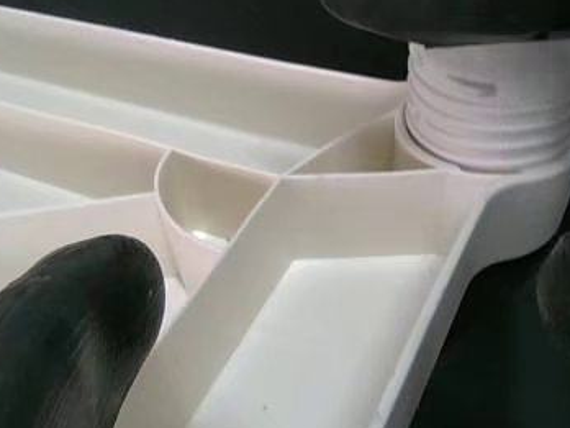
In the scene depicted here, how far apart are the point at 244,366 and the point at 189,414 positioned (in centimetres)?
1.9

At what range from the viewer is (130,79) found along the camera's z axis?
248 mm

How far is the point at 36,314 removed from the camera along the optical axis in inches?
2.82

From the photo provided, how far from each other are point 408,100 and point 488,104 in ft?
0.089

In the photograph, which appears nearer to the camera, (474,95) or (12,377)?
(12,377)

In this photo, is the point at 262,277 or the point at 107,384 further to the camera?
the point at 262,277

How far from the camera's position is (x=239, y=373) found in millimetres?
163

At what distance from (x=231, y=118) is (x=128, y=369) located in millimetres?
160

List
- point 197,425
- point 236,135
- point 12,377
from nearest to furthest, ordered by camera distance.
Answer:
point 12,377
point 197,425
point 236,135

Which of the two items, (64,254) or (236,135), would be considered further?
(236,135)

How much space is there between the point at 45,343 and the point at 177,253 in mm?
108

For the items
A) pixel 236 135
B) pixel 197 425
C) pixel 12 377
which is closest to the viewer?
pixel 12 377

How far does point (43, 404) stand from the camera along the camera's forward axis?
6.5 cm

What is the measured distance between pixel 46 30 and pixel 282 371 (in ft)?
0.547

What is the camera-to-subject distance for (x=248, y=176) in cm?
19.0

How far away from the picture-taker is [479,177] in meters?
0.175

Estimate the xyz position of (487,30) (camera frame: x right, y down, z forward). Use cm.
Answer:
(4.2, -3.8, 14.0)

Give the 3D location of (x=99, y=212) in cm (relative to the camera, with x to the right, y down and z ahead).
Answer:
(-4.8, 0.0, 17.5)

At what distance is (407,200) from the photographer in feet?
0.587

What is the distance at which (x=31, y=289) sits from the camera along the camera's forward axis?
0.248 ft

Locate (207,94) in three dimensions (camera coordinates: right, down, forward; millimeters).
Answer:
(-27, -42, 237)

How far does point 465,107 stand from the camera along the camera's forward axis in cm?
17.2
